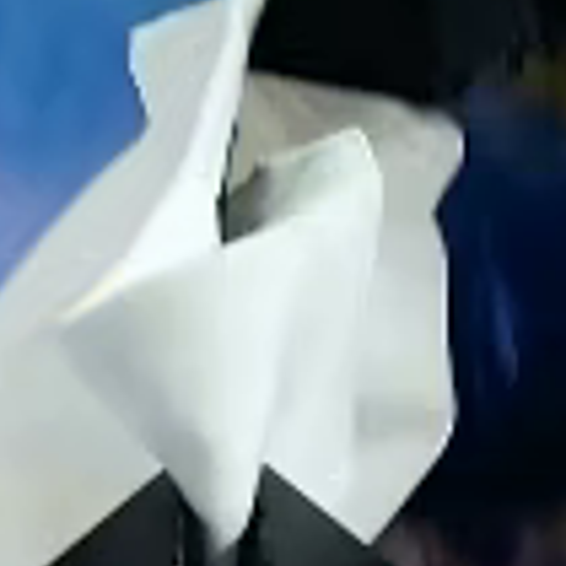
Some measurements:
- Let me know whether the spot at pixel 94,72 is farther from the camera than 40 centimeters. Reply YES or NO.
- YES
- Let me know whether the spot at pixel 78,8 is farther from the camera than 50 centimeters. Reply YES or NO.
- YES
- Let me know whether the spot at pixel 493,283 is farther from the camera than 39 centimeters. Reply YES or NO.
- YES
